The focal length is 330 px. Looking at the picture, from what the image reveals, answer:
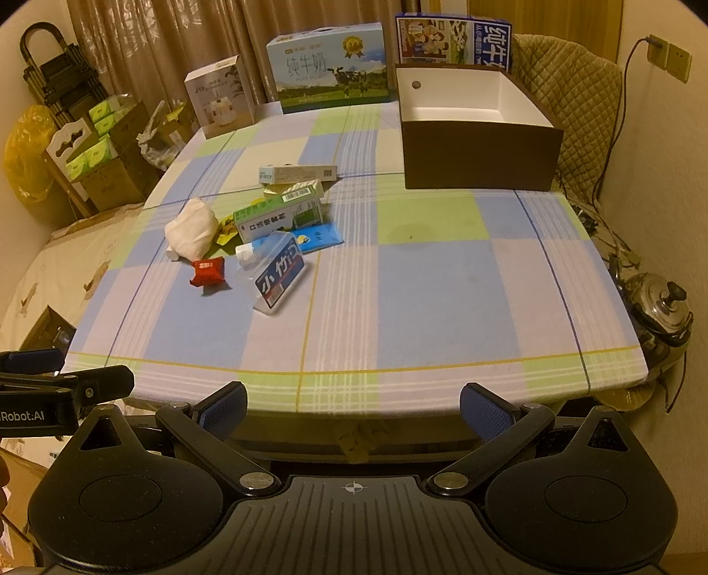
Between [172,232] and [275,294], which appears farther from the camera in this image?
[172,232]

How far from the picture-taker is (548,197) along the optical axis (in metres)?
0.443

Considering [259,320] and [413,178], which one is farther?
[413,178]

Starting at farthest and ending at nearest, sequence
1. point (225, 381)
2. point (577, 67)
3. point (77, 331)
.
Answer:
point (577, 67), point (77, 331), point (225, 381)

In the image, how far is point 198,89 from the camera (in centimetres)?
59.8

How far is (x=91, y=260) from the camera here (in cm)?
97.3

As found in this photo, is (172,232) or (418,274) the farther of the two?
(172,232)

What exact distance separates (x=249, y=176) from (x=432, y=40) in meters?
0.547

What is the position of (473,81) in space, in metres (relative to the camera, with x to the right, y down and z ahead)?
(0.268, -0.507, 0.582)

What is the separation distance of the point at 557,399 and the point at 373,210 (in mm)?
344

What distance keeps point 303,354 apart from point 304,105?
67.1cm

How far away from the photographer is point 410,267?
1.280ft

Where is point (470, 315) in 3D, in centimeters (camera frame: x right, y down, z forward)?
(12.4, 0.9, 33.9)

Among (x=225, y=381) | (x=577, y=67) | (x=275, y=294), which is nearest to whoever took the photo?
(x=225, y=381)

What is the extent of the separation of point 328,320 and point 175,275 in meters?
0.256

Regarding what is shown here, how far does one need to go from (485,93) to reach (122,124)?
1345 mm

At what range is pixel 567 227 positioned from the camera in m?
0.400

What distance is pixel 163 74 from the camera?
126.0cm

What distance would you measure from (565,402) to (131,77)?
7.466ft

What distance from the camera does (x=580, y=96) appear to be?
2.098ft

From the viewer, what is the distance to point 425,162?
0.441m

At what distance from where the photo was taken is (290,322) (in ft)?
1.193

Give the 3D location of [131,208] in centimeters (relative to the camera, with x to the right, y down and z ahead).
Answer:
(-92.7, -40.9, 111.2)
